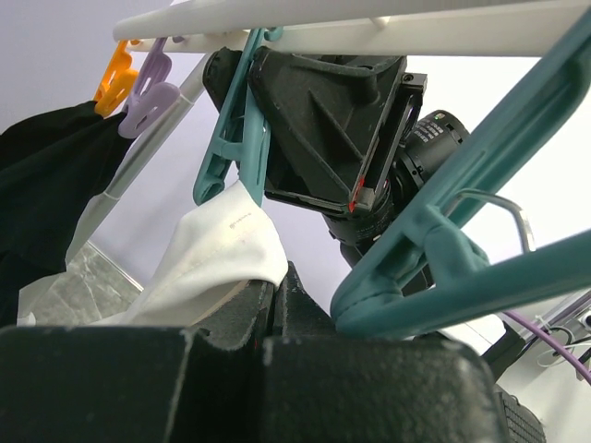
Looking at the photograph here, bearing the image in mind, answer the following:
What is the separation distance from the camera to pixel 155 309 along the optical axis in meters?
0.12

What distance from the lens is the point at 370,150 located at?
182mm

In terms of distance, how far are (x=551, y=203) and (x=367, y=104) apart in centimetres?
72.2

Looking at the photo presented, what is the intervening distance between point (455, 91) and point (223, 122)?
0.68 metres

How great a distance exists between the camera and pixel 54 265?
9.92 inches

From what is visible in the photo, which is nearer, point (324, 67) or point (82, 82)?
point (324, 67)

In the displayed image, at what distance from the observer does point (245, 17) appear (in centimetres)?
13.5

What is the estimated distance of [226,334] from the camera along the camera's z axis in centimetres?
7.4

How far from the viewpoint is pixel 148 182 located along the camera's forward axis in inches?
29.92

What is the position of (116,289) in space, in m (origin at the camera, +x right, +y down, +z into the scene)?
(-0.340, 0.126, 0.688)

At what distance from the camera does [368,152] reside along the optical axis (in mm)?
179

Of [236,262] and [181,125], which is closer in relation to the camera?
[236,262]

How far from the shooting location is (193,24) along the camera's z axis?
0.16 m

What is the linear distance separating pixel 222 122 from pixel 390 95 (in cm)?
9.5

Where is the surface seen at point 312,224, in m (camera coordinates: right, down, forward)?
(0.039, 0.002, 0.777)

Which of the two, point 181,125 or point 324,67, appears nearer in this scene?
point 324,67

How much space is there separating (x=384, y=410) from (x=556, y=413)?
3.409 feet
